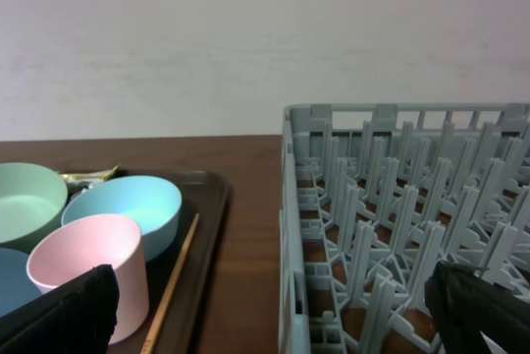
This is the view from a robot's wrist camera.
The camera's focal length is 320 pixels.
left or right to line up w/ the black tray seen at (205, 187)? left
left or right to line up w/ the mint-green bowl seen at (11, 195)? left
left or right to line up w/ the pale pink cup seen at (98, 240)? left
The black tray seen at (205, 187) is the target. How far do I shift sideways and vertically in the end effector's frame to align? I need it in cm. left: 9.0 centimetres, down: 13.4 centimetres
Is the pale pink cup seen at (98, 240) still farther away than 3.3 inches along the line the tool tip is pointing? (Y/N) Y
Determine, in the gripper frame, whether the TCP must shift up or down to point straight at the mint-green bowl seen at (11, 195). down
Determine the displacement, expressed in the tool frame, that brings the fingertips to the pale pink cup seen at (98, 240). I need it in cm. left: 14.4 centimetres, down: 9.0 centimetres, forward: 14.9 centimetres
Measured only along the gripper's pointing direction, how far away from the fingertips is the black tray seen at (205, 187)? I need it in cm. roughly 33.6 centimetres
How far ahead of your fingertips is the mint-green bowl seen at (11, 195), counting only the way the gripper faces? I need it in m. roughly 0.265 metres
